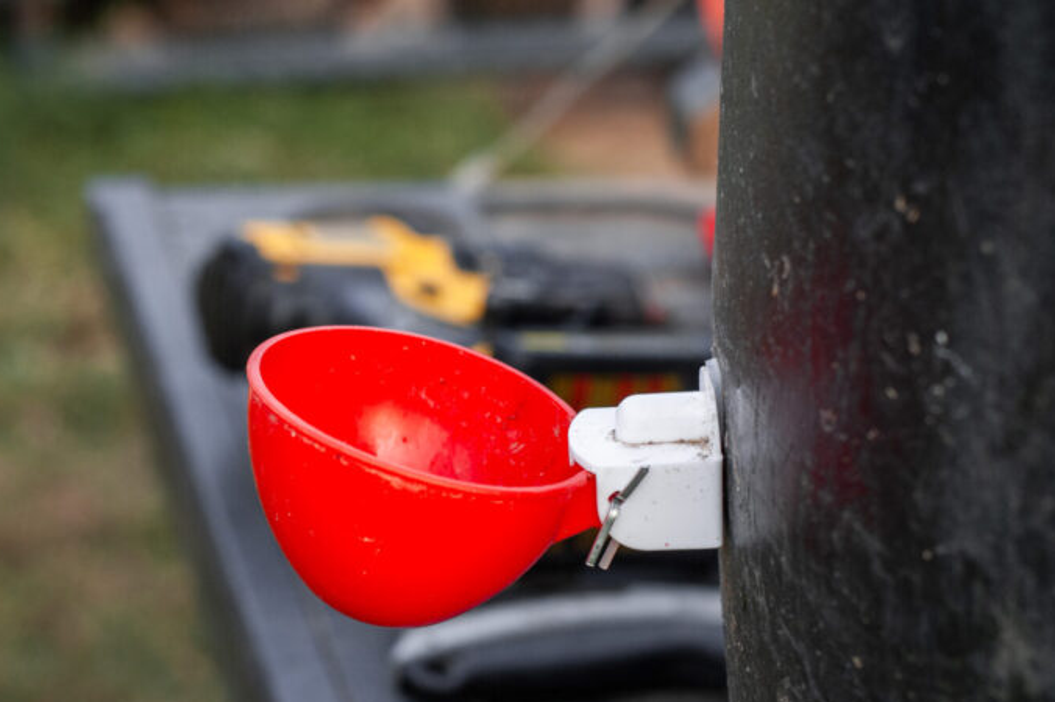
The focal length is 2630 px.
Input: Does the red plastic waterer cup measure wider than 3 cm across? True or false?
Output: True.
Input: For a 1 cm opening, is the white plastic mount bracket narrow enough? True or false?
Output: False.
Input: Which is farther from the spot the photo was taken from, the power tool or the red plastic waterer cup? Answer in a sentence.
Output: The power tool is deeper.
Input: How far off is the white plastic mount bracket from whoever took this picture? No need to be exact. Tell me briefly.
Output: Maybe 45 cm.
